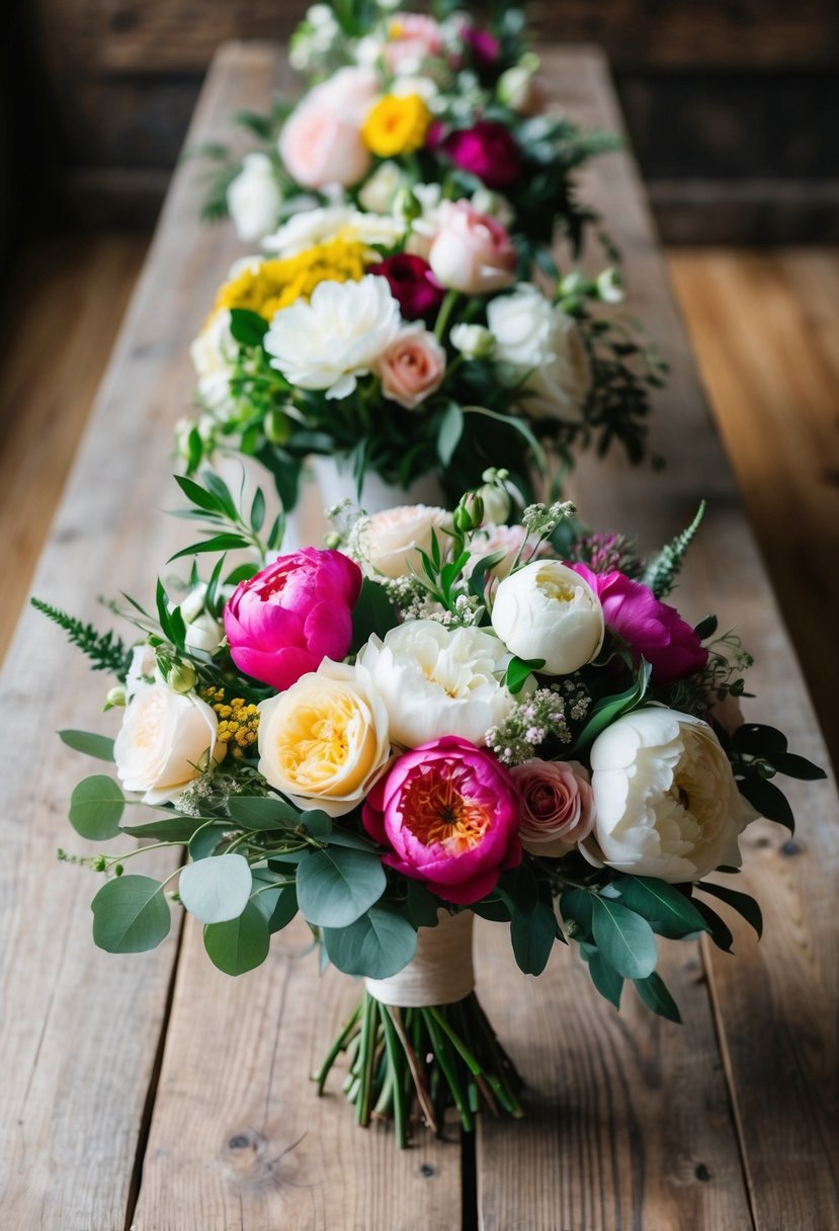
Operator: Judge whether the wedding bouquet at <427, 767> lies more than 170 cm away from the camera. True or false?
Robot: False
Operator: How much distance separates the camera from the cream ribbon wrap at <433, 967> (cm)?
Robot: 104.0 cm
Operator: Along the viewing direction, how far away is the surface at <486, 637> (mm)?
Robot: 911 mm
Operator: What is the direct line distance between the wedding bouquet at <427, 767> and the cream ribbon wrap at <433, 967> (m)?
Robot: 0.205 m
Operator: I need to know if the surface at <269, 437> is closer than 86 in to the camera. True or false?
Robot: True
